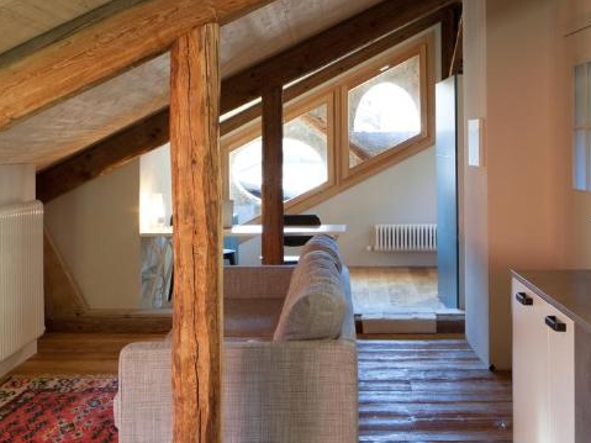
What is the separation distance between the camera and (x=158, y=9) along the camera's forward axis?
112 inches

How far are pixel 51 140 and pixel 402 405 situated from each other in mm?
2616

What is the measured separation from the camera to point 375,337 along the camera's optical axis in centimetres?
636

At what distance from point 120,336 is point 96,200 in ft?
3.47

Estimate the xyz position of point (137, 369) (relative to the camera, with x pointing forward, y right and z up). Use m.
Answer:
(3.35, -0.59, -0.55)

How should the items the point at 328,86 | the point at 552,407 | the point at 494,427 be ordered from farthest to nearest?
the point at 328,86 → the point at 494,427 → the point at 552,407

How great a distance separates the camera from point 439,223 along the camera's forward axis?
24.4ft

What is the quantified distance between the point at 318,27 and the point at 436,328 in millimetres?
2376

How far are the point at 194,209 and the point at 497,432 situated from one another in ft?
6.97

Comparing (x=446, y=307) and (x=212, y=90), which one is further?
(x=446, y=307)

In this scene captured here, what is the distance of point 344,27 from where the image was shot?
22.5 ft

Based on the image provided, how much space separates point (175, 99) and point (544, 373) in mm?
1467

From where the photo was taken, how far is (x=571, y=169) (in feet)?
15.9

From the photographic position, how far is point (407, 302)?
304 inches

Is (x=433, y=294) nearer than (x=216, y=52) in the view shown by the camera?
No

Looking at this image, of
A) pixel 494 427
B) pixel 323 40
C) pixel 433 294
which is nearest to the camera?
pixel 494 427

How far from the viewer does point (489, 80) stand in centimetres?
508

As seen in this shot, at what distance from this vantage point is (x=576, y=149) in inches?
187

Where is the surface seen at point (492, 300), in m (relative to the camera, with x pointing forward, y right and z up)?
(5.28, 1.17, -0.47)

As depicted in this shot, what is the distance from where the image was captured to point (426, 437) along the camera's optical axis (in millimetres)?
4129

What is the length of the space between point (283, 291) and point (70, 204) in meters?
2.06

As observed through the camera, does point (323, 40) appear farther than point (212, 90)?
Yes

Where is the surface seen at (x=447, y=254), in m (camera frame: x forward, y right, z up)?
(7.18, 1.23, -0.27)
